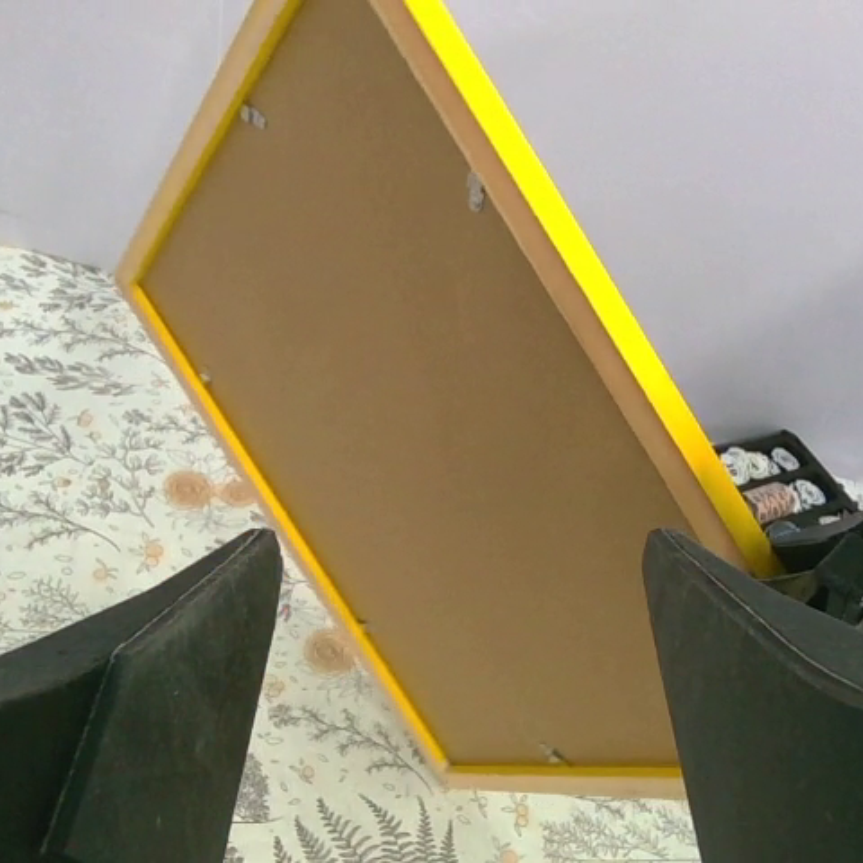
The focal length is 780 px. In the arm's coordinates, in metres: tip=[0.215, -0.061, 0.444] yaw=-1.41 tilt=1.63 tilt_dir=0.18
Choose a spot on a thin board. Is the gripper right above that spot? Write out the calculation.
Thin board: at (409, 349)
Where the gripper would land: below the image
Gap right in the image: about 0.015 m
Gap up in the image: about 0.192 m
Image right, in the arm's axes = (cos(yaw), sin(yaw)) = (cos(-1.41), sin(-1.41)) = (0.160, -0.987)
Image up, in the arm's axes = (-sin(yaw), cos(yaw)) = (0.987, 0.160)
Move = gap right * image right + gap up * image up = 0.015 * (0.160, -0.987) + 0.192 * (0.987, 0.160) = (0.192, 0.016) m
Target = tip + move = (0.215, -0.061) + (0.192, 0.016) = (0.407, -0.045) m
Length of the move = sqrt(0.192^2 + 0.016^2) = 0.193 m
Lined up (within 0.02 m)? 0.193 >= 0.02, so no
